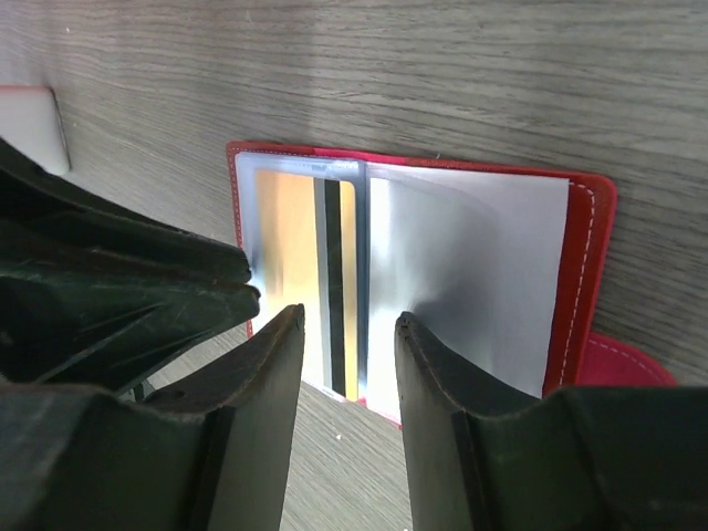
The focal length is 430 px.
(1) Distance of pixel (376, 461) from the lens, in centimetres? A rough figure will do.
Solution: Roughly 19 cm.
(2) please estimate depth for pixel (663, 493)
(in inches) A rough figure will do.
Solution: Roughly 1 in.
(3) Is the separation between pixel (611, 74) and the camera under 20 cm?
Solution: Yes.
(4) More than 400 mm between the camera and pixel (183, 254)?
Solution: No.
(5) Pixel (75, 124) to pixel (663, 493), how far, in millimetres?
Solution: Roughly 423 mm.
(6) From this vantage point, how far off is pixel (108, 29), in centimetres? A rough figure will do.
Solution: Roughly 26 cm.
